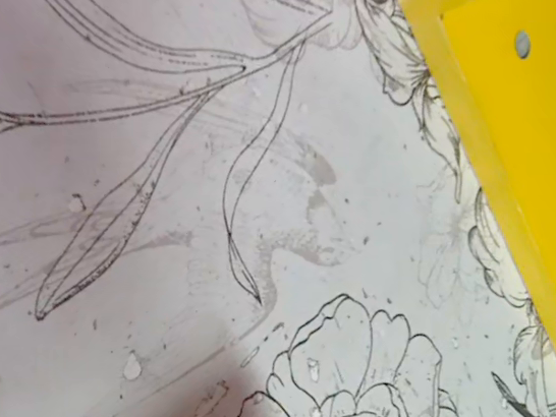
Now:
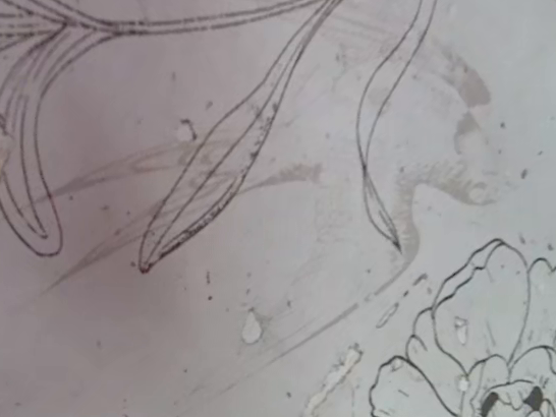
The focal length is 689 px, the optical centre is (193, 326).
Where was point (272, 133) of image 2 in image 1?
[150, 206]
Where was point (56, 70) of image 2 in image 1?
out of view
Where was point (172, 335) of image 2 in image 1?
[63, 372]
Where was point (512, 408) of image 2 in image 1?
out of view
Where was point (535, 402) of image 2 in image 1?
out of view
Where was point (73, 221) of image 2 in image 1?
out of view
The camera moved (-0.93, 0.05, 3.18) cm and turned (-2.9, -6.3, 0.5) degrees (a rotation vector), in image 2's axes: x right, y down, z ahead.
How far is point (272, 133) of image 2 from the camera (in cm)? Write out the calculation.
Same point in image 1: (150, 206)
Lens distortion: small, but non-square pixels can throw off triangulation
Depth ≈ 16.0 cm
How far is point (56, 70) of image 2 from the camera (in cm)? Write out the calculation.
Same point in image 1: out of view, so can't triangulate
Depth ≈ 13.8 cm
